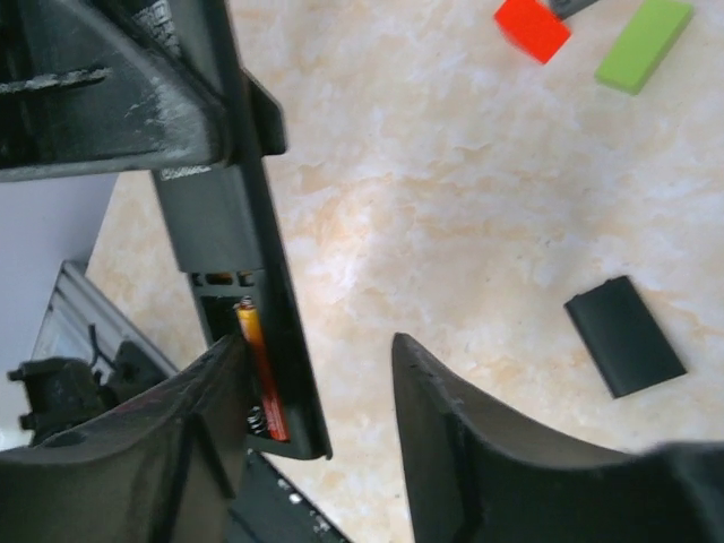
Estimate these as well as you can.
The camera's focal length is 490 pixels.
Prompt: does the red block at (532, 25) sit closer to the lens than the spot at pixel (338, 151) does
(Y/N)
Response: Y.

Prompt: What's the range from the camera to the green block at (644, 43)? [centimetres] Roughly is fine.
Response: 29 centimetres.

Prompt: Between the spot at pixel (612, 105) and the spot at pixel (94, 343), which is nearer the lens?
Response: The spot at pixel (612, 105).

Prompt: Compare the spot at pixel (694, 177) with the spot at pixel (298, 467): which one is closer to the camera?
Response: The spot at pixel (694, 177).

Prompt: Which is closest to the camera between the spot at pixel (703, 440) and the spot at pixel (476, 118)?
Response: The spot at pixel (703, 440).

Prompt: distance from the green block at (644, 43) to the red block at (532, 25)? [centimetres] Roughly is fine.
Response: 7 centimetres.

